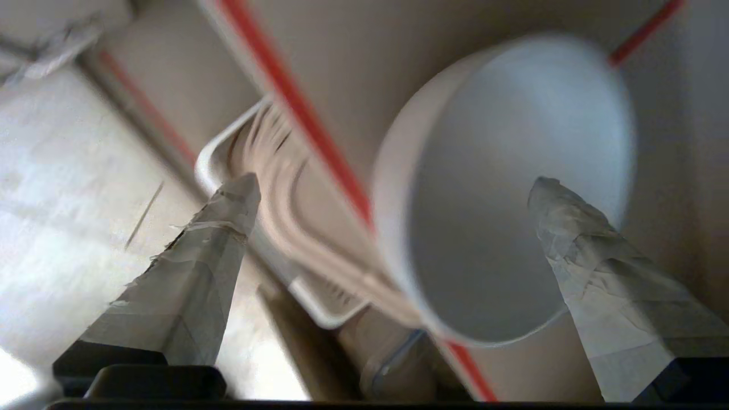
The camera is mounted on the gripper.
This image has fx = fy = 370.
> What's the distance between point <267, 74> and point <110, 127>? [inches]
20.4 inches
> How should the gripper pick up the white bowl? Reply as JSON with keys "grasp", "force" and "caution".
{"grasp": "pinch the rim with one finger inside and one outside", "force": "light to moderate", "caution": "close slowly so it doesn't tip or slip"}
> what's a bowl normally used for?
It's normally used to hold or serve food.
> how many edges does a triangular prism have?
Nine edges
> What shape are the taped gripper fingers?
They're long and taper towards a narrow tip.
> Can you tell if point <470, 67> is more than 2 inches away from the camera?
yep
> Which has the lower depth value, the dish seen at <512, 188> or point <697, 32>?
the dish seen at <512, 188>
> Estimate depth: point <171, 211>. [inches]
23.7 inches
